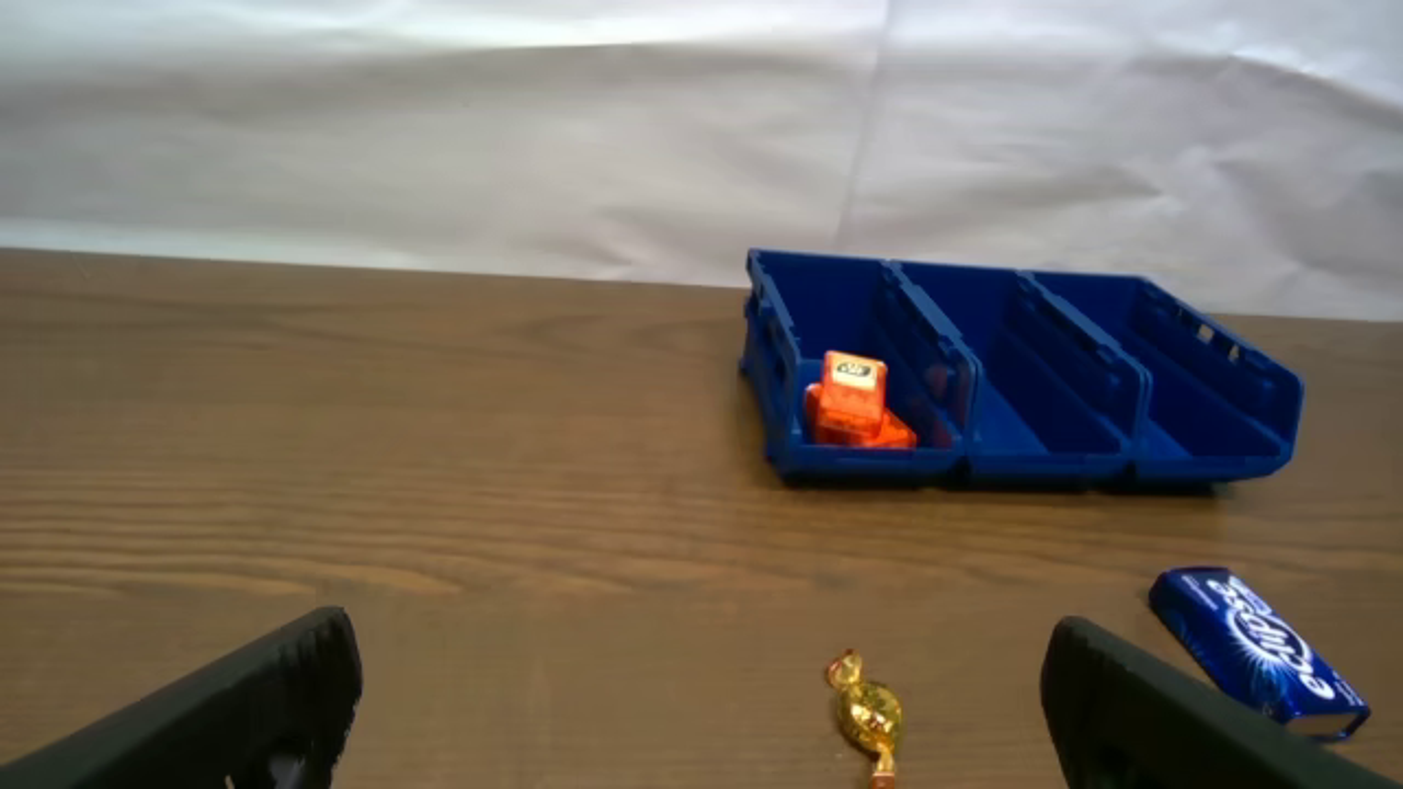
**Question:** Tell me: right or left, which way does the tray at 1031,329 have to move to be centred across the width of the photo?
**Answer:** Left.

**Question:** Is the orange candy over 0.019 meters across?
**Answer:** Yes.

